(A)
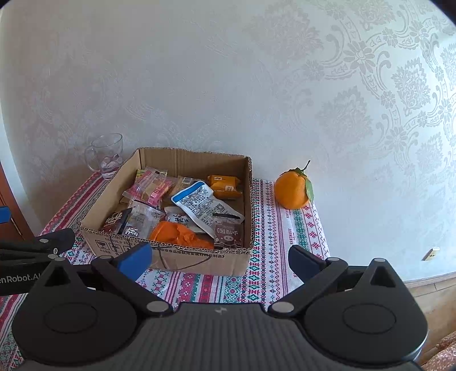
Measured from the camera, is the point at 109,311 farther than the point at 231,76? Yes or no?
no
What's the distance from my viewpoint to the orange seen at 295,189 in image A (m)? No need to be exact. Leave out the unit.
0.41
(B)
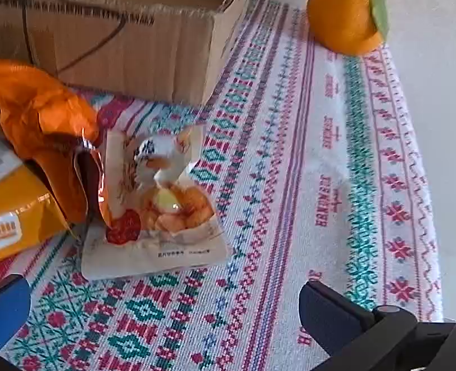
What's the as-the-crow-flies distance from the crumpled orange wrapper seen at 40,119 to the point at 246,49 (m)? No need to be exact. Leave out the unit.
0.23
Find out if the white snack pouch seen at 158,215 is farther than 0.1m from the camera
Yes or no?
yes
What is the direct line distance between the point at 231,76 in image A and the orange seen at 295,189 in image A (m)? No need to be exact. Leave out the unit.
0.26
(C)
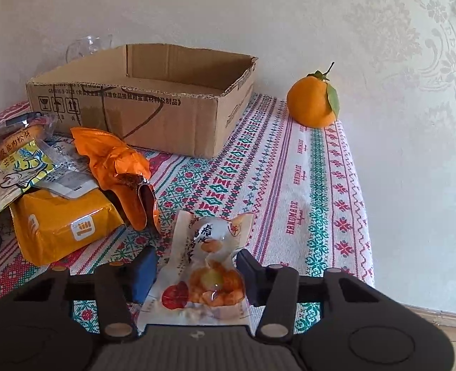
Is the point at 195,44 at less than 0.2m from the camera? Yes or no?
no
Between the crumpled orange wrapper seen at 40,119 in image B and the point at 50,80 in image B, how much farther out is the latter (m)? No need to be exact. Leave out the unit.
0.05
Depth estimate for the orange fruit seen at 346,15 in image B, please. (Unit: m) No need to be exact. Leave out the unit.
0.36
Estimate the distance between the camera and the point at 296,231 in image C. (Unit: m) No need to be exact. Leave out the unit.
0.21
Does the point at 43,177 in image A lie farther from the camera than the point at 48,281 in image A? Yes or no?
yes
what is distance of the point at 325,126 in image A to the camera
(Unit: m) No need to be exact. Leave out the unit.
0.42
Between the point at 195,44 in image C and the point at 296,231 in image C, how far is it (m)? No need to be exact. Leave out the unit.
0.41
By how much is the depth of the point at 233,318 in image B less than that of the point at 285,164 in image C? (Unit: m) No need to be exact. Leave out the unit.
0.12
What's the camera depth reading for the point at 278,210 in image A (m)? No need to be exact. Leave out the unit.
0.44
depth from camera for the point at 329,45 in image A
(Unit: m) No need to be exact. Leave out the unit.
0.31
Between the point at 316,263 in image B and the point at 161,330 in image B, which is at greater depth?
point at 316,263 in image B
